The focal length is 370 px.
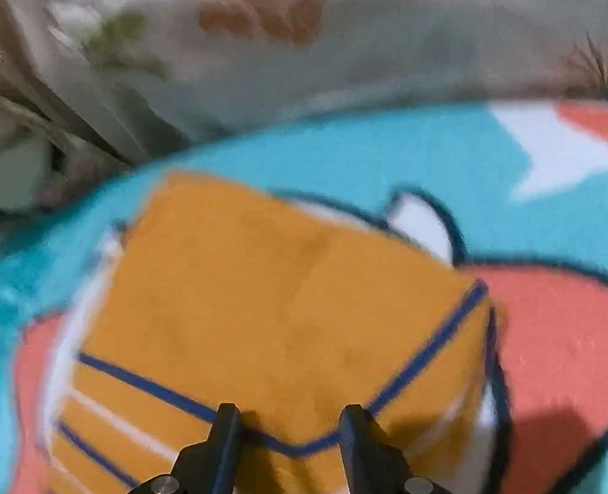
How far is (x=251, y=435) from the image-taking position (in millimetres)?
116

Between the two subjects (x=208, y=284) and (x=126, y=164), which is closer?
(x=208, y=284)

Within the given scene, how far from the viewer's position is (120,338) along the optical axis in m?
0.170

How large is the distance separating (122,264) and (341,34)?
0.194 meters

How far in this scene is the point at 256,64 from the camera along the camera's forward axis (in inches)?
9.38

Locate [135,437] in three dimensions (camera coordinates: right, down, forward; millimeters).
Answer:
(-71, 77, 129)

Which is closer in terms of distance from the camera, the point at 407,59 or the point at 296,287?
the point at 296,287

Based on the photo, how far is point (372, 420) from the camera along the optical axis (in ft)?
0.363

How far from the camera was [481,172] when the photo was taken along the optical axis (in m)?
0.201

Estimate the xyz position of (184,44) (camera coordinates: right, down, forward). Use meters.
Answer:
(-0.080, -0.146, 0.226)

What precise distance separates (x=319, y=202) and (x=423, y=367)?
14.4cm

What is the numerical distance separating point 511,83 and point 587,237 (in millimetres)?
115

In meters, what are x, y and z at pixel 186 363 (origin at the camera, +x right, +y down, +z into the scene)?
(-0.049, 0.047, 0.145)

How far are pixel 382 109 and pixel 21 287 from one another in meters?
0.457

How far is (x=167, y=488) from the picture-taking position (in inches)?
2.46

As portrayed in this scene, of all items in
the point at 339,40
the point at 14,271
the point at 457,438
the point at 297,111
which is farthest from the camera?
the point at 14,271

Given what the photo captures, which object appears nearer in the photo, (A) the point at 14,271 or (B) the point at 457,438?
(B) the point at 457,438

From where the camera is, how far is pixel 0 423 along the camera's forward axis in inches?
10.38

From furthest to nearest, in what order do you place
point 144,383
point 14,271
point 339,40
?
point 14,271, point 339,40, point 144,383

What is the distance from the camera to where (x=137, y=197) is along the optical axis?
1.126 feet

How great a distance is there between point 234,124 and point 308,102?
2.97 inches

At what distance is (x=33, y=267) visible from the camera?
15.35 inches

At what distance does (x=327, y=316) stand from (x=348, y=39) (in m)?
0.172
